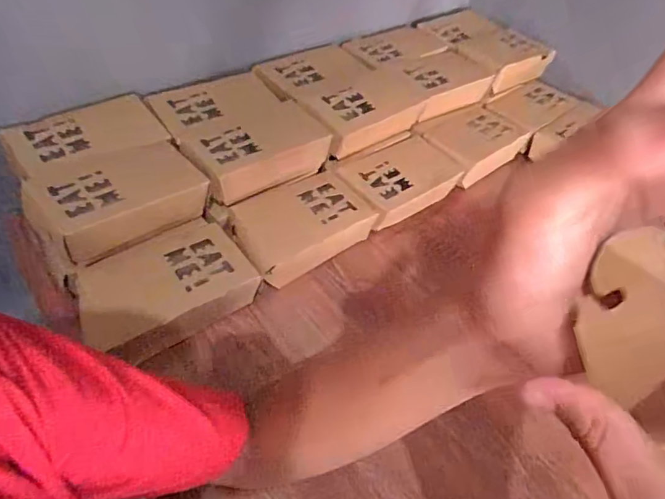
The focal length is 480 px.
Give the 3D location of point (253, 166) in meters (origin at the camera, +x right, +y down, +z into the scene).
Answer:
(-0.083, -0.087, 0.504)

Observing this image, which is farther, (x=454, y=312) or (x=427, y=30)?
(x=427, y=30)

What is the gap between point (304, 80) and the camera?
64.5cm

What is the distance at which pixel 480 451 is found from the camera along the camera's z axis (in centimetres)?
41.3

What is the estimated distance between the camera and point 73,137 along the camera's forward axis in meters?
0.504

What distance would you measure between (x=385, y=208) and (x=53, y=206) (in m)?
0.341

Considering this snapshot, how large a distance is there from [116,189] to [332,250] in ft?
0.752

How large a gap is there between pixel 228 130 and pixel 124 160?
115 mm

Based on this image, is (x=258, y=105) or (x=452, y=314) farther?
(x=258, y=105)

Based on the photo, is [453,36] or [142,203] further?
[453,36]

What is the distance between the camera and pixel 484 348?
205mm

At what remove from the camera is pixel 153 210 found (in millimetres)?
452

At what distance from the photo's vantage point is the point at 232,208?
53.2 cm

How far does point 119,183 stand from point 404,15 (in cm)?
74.0

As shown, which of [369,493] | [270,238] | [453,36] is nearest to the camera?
[369,493]

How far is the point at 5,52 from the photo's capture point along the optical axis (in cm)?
69.4

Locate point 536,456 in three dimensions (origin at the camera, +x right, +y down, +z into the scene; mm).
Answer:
(176, 179, 412)

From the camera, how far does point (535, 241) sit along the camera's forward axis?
0.482 feet

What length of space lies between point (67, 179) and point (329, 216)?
0.263 meters

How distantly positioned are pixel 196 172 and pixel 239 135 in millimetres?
74

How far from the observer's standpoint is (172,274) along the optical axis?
0.455m

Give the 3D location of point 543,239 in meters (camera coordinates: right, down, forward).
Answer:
(0.064, -0.003, 0.145)

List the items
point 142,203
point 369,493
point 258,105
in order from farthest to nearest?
point 258,105 → point 142,203 → point 369,493
